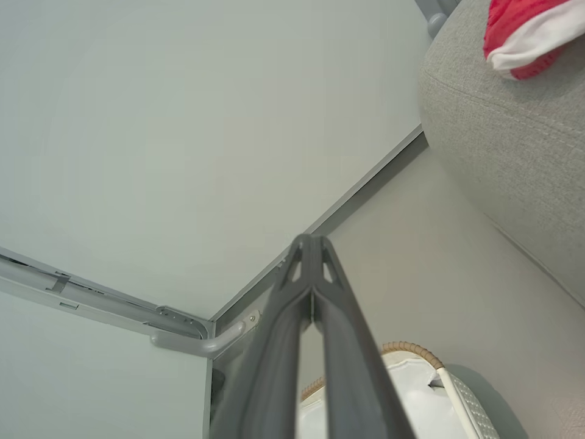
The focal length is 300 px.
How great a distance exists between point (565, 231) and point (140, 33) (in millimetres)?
604

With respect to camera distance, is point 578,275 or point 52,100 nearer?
point 578,275

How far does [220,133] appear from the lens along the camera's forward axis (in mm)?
599

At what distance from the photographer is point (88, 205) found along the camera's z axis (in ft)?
2.114

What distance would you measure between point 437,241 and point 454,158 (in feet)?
0.970

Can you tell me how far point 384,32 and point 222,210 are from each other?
1.615 ft

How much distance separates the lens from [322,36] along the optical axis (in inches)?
20.61

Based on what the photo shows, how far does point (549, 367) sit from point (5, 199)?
0.968 m

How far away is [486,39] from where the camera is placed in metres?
0.198

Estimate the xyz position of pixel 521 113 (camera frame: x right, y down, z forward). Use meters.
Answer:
(0.162, -0.075, 0.203)

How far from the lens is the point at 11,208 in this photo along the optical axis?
61.6cm

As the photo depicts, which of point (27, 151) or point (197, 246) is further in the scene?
point (197, 246)

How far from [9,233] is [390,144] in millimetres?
864

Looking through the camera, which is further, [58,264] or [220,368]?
[220,368]

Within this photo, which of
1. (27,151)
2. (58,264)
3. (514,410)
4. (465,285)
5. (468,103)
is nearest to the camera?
(468,103)

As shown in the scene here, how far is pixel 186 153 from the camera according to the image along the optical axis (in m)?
0.613

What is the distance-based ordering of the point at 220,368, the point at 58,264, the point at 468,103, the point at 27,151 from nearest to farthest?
the point at 468,103
the point at 27,151
the point at 58,264
the point at 220,368

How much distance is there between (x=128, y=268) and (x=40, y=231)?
0.660ft

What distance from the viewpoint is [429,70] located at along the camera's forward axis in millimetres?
314

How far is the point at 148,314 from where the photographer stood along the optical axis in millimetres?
834

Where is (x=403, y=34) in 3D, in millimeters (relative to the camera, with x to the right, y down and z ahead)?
(204, -341, 536)

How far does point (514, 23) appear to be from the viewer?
0.549 feet

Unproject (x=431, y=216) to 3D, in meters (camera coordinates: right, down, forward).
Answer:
(0.285, -0.006, 0.601)
